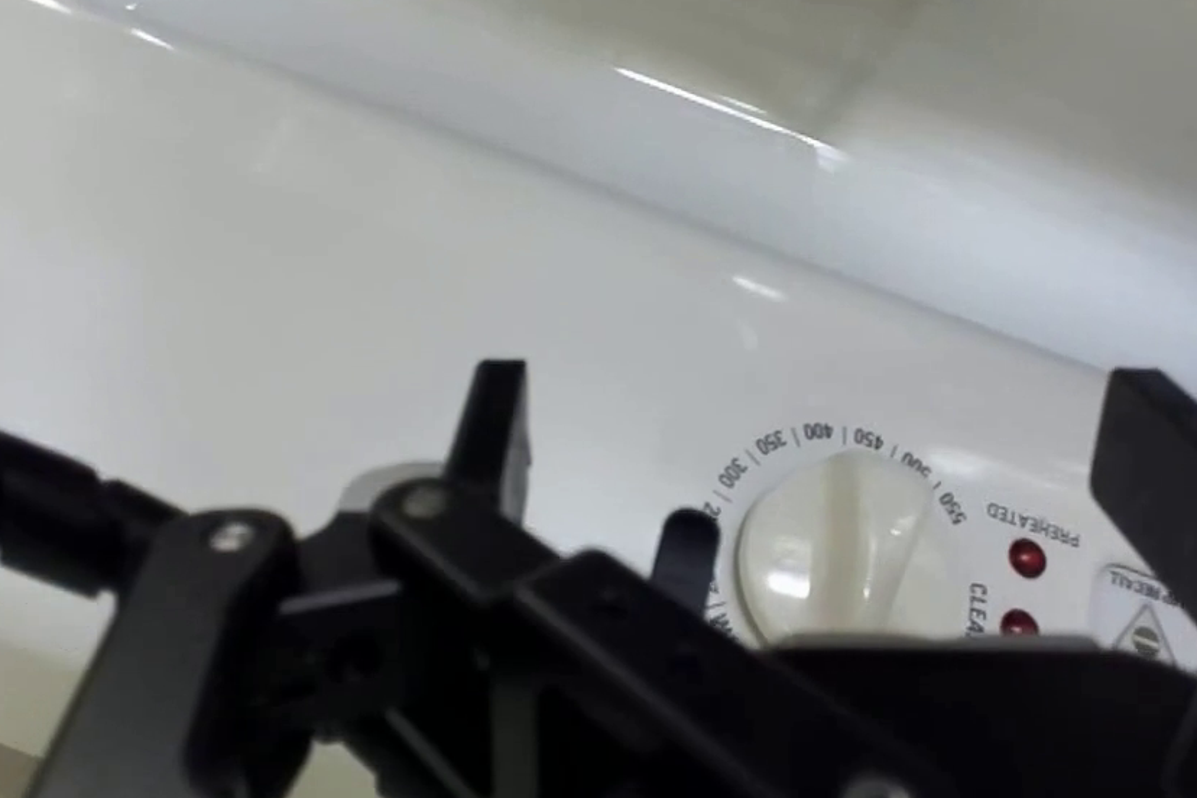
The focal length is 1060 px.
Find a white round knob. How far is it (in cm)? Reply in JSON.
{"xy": [840, 574], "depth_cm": 22.9}
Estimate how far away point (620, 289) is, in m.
0.271
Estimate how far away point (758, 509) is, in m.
0.240
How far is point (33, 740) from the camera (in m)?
0.247
